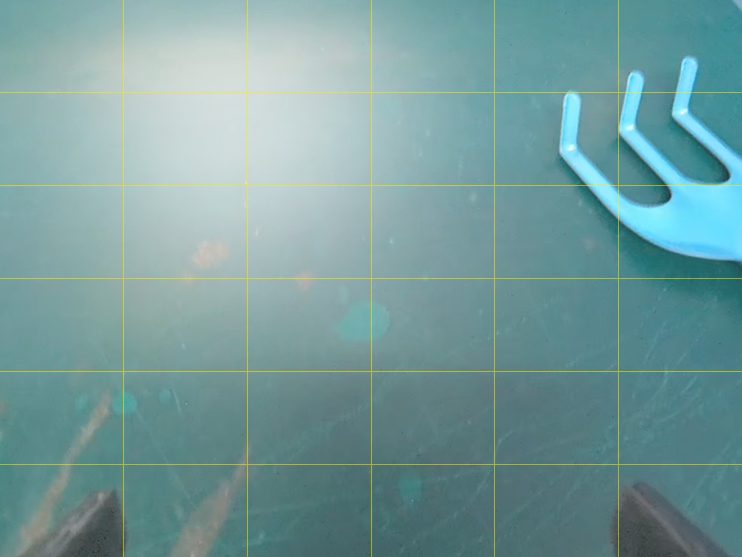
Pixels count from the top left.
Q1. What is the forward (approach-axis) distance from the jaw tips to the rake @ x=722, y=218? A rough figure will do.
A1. 12cm

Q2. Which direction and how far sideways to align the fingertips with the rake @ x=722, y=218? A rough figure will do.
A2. 15cm to the right

